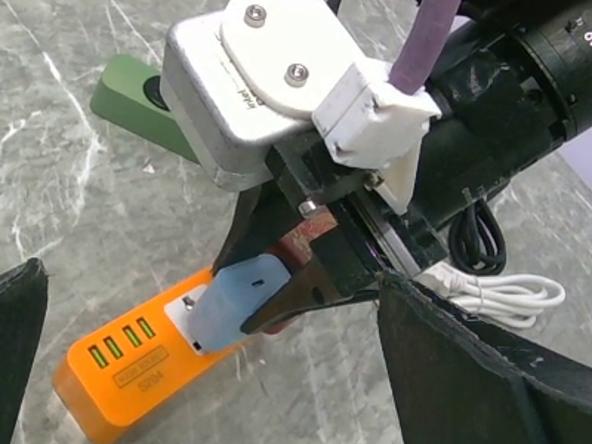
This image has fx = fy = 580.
**Question:** Suppose a radar at the camera lens pinged once. Would the echo off the green power strip at [128, 101] arrive after the echo off the orange power strip at [122, 370]?
**Answer:** yes

**Question:** Pulled directly away from the camera, would the green power strip at [128, 101] lead the way ahead of the orange power strip at [122, 370]?
**Answer:** yes

**Question:** Suppose you stand behind the camera facing the same way. Which shoulder, right or left, is the green power strip at [128, 101] farther from?
**Answer:** right

